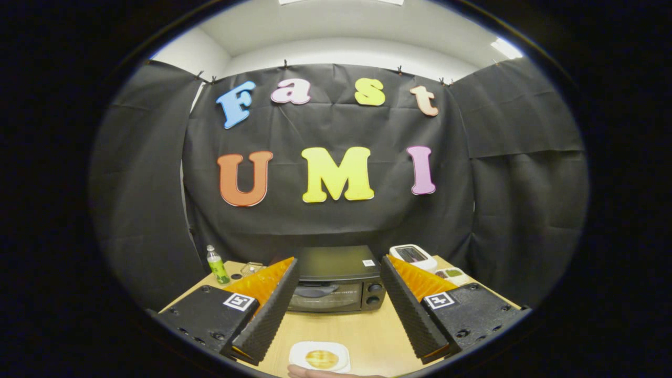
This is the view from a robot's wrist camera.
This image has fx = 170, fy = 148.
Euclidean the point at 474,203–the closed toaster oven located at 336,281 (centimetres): 104
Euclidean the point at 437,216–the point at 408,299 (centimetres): 94
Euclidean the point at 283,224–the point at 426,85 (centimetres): 148
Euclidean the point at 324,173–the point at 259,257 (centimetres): 58
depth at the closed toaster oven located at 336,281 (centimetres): 37
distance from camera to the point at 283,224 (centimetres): 76
